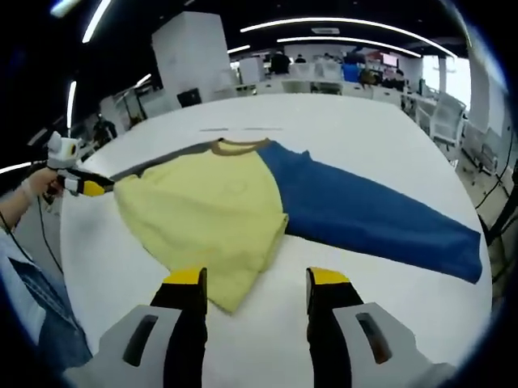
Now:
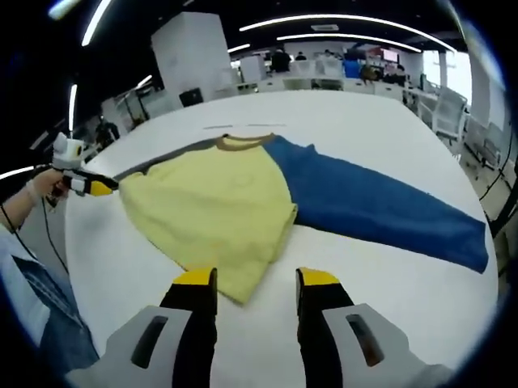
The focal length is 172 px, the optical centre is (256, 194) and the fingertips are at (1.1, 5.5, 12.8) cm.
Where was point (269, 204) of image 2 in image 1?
[261, 212]
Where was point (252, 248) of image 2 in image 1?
[242, 257]
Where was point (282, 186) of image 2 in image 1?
[275, 194]
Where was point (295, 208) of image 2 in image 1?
[286, 218]
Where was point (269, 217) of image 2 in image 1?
[261, 226]
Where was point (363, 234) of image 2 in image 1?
[356, 245]
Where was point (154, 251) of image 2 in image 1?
[146, 256]
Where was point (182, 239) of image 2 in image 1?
[175, 245]
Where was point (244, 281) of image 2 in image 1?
[233, 290]
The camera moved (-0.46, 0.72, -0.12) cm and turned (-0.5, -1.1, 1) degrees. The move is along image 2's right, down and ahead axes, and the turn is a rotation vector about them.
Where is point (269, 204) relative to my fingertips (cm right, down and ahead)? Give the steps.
Same point in image 1: (261, 212)
Lens distortion: small
With the camera's turn undone = (261, 212) rotated by (0.5, 1.1, -1) degrees = (265, 210)
Shift in y = 210 - 204 = 6 px, too small to triangulate
Estimated depth ≈ 19.3 cm
Right of the camera = (x - centre x) · depth / focal length = (269 - 256) · 19.3 / 172 = 1.5 cm
Down from the camera = (y - centre y) · depth / focal length = (204 - 194) · 19.3 / 172 = 1.1 cm
From the fingertips = (right, down, depth) - fingertips = (1.5, 1.1, 19.3) - (1.1, 5.5, 12.8) = (0.4, -4.4, 6.5) cm
Between the fingers? no
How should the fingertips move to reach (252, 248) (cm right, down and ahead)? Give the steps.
Same point in image 1: (242, 257)
Lens distortion: small
With the camera's turn undone = (242, 257) rotated by (0.5, 1.1, -1) degrees = (246, 255)
Shift in y = 255 - 248 = 7 px, too small to triangulate
Estimated depth ≈ 15.2 cm
Right of the camera = (x - centre x) · depth / focal length = (252 - 256) · 15.2 / 172 = -0.4 cm
Down from the camera = (y - centre y) · depth / focal length = (248 - 194) · 15.2 / 172 = 4.8 cm
From the fingertips = (right, down, depth) - fingertips = (-0.4, 4.8, 15.2) - (1.1, 5.5, 12.8) = (-1.5, -0.7, 2.4) cm
Between the fingers? no
